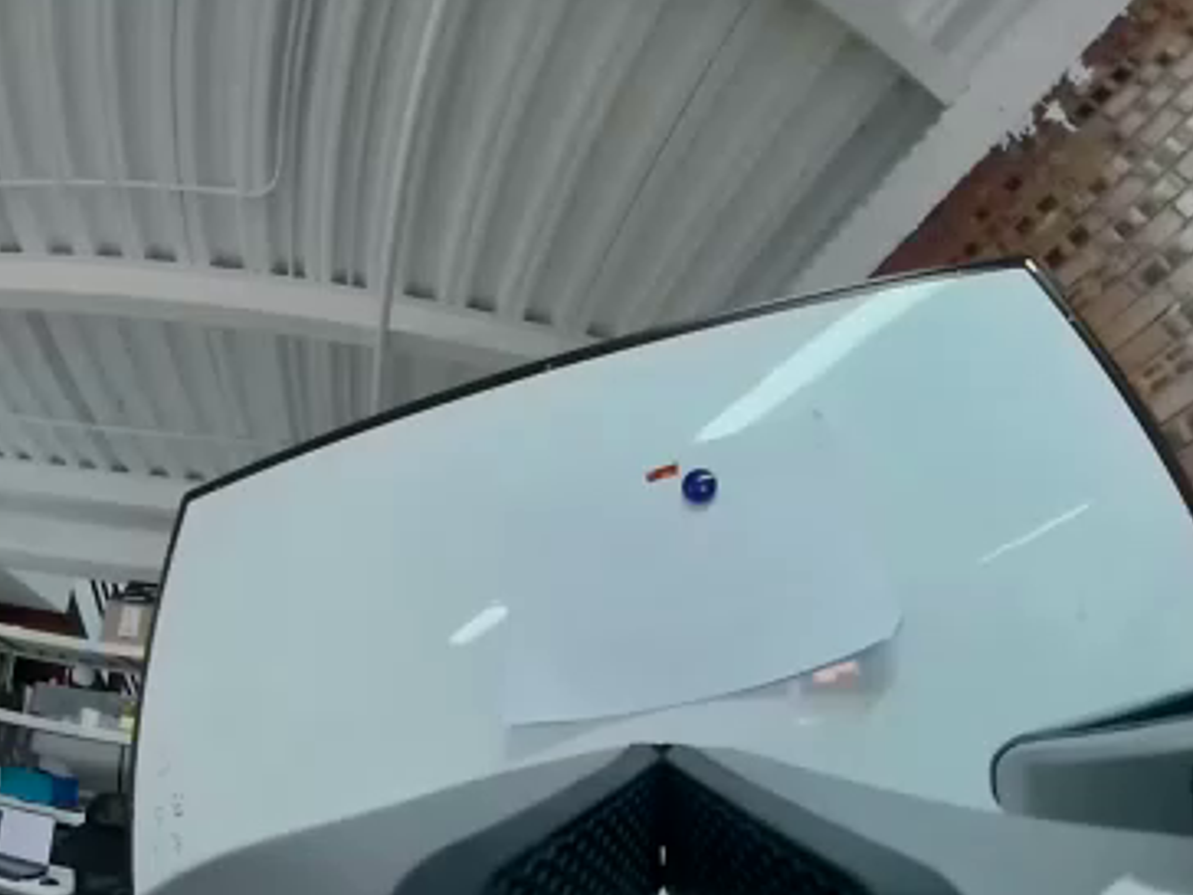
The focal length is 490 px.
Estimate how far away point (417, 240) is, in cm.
164.1
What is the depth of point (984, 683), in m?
0.299
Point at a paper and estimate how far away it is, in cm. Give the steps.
Location: (644, 595)
Endpoints: (506, 602), (867, 534)
Size in the image = sqrt((867 - 506)^2 + (602 - 534)^2) = 367 px
True size ≈ 29.9 cm
Depth = focal length * true size / size in the image = 490 * 29.9 / 367 = 39.9 cm
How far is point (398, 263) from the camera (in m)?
1.710
